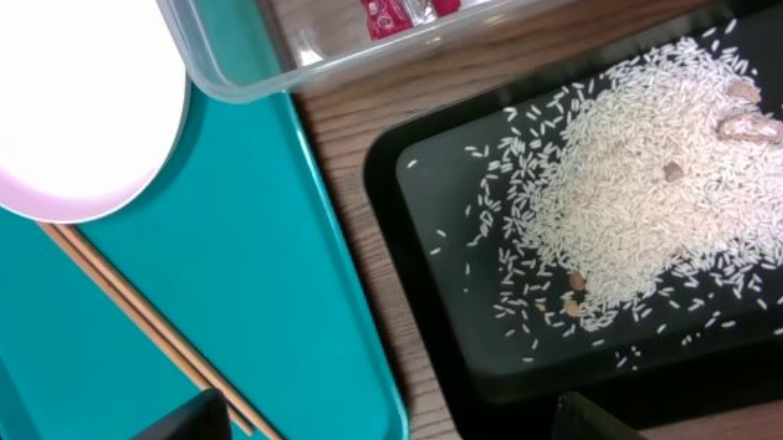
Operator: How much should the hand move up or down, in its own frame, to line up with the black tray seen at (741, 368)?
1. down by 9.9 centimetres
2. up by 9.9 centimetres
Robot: 1. down by 9.9 centimetres
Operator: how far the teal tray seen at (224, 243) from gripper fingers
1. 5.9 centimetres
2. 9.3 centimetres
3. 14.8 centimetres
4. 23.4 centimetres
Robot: 4. 23.4 centimetres
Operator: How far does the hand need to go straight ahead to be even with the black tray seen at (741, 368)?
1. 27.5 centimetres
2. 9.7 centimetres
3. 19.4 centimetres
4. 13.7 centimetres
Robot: 4. 13.7 centimetres
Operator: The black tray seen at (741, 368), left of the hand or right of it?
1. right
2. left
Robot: 1. right
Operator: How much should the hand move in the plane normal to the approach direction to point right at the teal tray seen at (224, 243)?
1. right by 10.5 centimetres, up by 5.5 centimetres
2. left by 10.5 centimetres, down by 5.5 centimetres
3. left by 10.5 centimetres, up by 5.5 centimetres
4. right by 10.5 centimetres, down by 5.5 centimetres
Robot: 2. left by 10.5 centimetres, down by 5.5 centimetres
